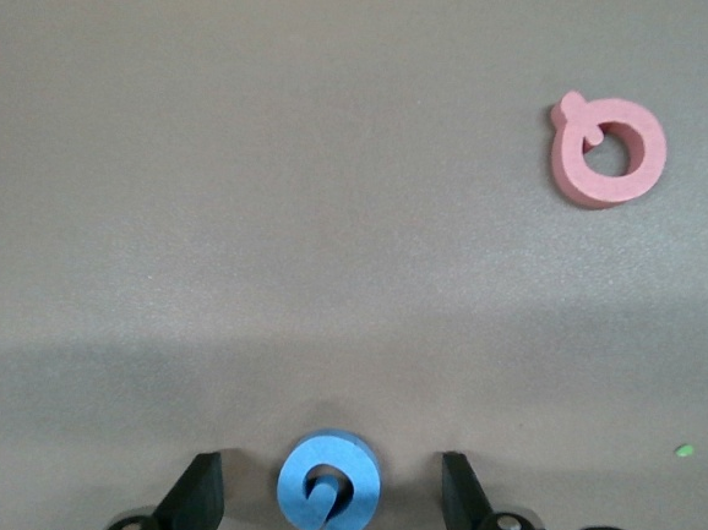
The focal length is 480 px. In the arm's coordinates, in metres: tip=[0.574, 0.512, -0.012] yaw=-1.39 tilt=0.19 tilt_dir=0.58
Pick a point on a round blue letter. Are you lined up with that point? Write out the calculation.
Round blue letter: at (330, 484)
Where the gripper would land: (330, 468)
Gap right in the picture ≈ 0.003 m
Gap up in the picture ≈ 0.000 m
Picture right, in the arm's axes = (cos(yaw), sin(yaw)) = (cos(-1.39), sin(-1.39)) = (0.180, -0.984)
Picture up, in the arm's axes = (-sin(yaw), cos(yaw)) = (0.984, 0.180)
Move = gap right × picture right + gap up × picture up = 0.003 × (0.180, -0.984) + 0.000 × (0.984, 0.180) = (0.001, -0.003) m
Goal = tip + move = (0.574, 0.512) + (0.001, -0.003) = (0.575, 0.509) m
Length of the move = √(0.001² + (-0.003)²) = 0.003 m
Lined up (within 0.02 m)? 0.003 < 0.02, so yes
